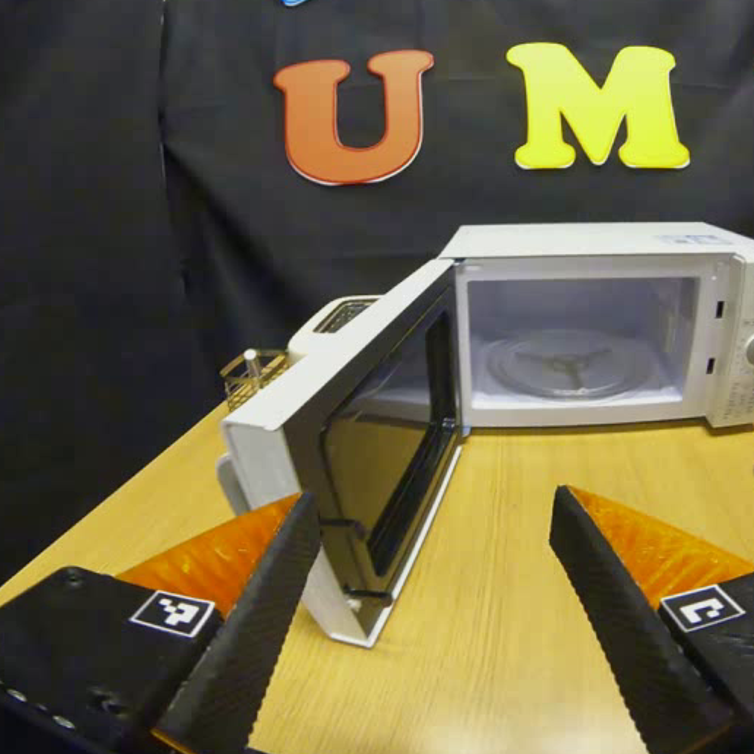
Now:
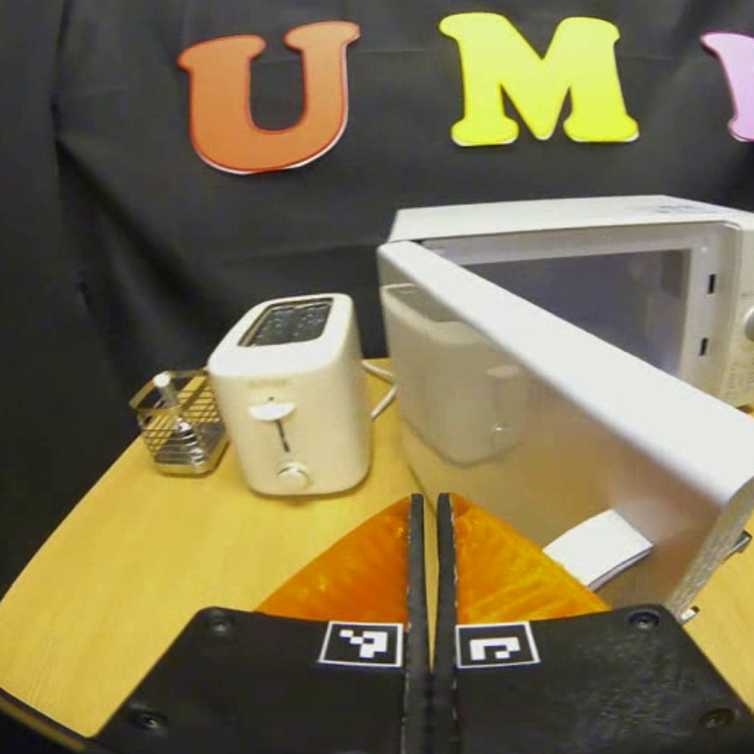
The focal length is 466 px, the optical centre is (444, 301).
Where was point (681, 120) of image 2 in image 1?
[733, 148]
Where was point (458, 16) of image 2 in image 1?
[523, 46]
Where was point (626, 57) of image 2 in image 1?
[681, 85]
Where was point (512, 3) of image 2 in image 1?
[573, 32]
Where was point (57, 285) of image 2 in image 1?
[158, 271]
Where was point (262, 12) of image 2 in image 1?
[346, 38]
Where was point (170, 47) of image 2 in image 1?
[265, 67]
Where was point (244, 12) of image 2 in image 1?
[330, 37]
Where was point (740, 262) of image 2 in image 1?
[744, 291]
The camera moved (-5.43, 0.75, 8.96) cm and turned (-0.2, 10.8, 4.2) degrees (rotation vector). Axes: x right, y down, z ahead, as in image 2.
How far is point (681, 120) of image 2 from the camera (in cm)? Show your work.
Match in image 1: (733, 148)
Lens distortion: too large to triangulate
Depth by eye ~ 73.3 cm
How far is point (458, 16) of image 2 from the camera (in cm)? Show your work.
Match in image 1: (523, 46)
Lens distortion: too large to triangulate
Depth by eye ~ 66.5 cm
